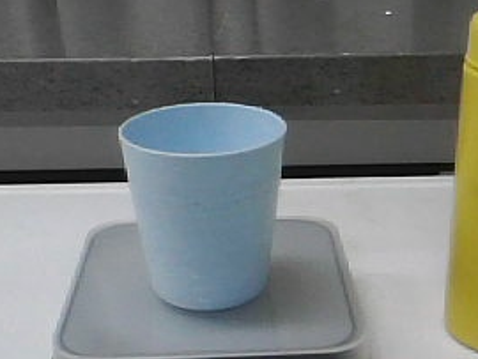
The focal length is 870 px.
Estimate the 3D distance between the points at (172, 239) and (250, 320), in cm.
5.8
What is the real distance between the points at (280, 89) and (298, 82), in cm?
1.4
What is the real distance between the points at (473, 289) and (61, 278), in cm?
24.6
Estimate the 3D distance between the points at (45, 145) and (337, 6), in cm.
74.1
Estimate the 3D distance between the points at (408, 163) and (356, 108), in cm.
6.1
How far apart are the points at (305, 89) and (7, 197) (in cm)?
23.4
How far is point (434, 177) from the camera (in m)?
0.660
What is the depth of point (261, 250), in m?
0.400
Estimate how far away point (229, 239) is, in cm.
38.6
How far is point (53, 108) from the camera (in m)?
0.637
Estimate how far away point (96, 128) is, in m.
0.661
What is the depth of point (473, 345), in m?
0.441
